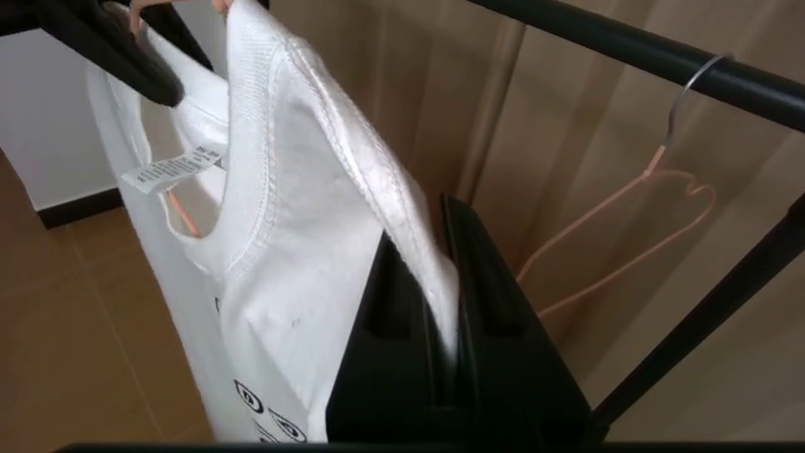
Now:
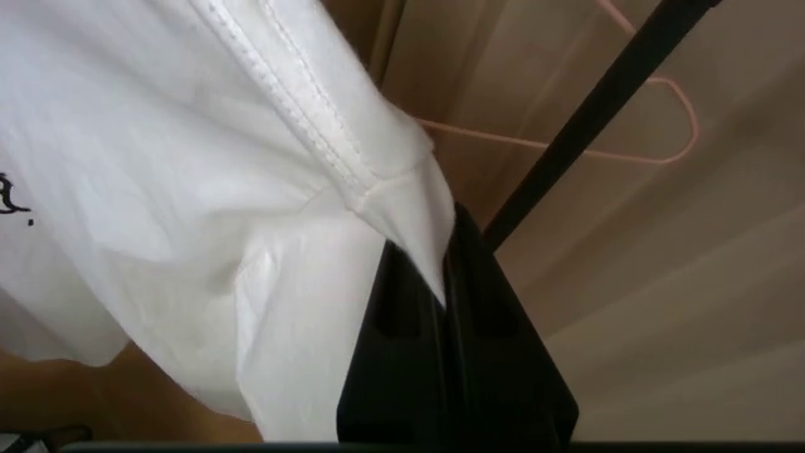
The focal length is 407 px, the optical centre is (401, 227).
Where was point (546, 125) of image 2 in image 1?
[640, 257]
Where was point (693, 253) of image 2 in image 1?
out of view
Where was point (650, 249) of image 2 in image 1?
[779, 376]
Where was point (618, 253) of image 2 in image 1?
[740, 379]
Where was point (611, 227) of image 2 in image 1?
[727, 352]
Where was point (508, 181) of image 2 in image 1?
[606, 307]
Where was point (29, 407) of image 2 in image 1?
out of view
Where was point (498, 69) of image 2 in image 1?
[586, 211]
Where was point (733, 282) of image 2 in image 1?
out of view
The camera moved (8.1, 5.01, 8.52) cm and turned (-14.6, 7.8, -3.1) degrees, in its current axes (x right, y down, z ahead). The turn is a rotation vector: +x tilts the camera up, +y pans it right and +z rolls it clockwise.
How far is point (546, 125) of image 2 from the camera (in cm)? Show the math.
In image 1: (640, 257)
Lens distortion: small
With the camera's turn undone = (640, 257) rotated by (14.6, -7.8, 3.1) degrees = (573, 165)
Disparity in y = 165 - 125 = 40 px
Pixels from centre = 165 - 227 = -62 px
Depth = (focal length * move down - pixels from centre * move ahead) / disparity = (407 * 5.01 - (-62) * 8.52) / 40 = (2039.07 - (-528.24)) / 40 = 2567.31 / 40 = 64.2 cm
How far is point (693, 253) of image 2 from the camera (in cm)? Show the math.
In image 1: out of view, so can't triangulate
Depth by eye: about 59.2 cm
